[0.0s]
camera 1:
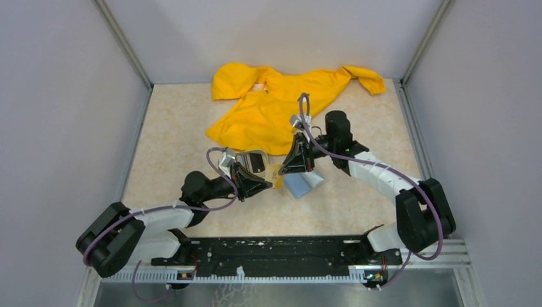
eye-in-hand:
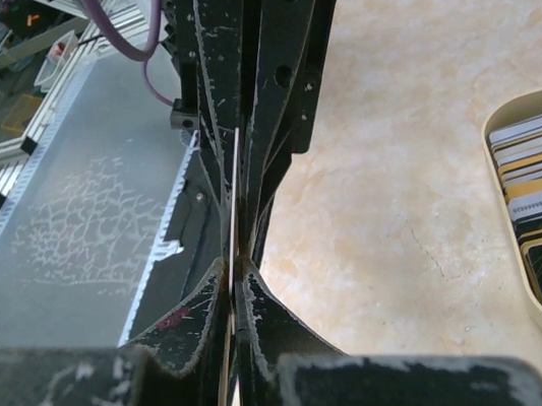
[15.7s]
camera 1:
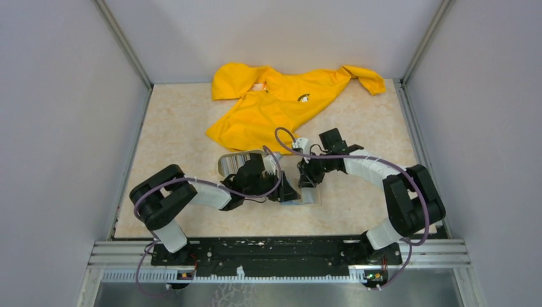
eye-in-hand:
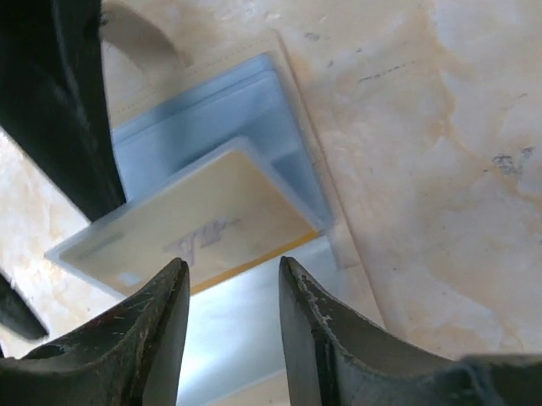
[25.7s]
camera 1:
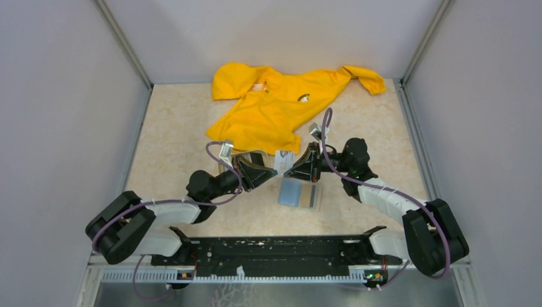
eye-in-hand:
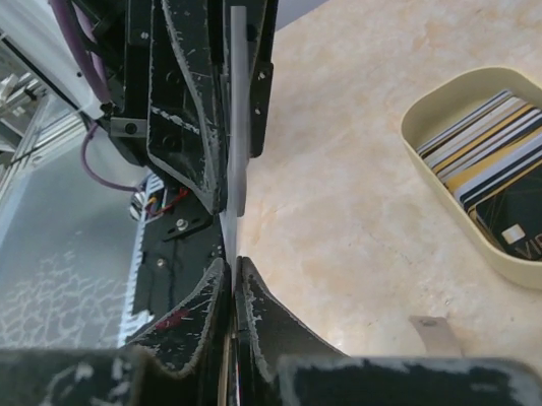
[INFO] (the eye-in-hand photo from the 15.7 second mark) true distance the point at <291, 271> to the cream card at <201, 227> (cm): 4.5
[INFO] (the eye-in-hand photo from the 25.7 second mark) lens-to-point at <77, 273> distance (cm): 57.1
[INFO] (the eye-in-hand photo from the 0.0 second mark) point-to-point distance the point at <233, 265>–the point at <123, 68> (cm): 75.9
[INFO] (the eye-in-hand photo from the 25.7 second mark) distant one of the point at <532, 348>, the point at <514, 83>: point at <514, 83>
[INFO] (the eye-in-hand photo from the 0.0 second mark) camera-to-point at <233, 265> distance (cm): 13.5
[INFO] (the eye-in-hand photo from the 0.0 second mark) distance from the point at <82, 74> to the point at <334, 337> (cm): 76.7
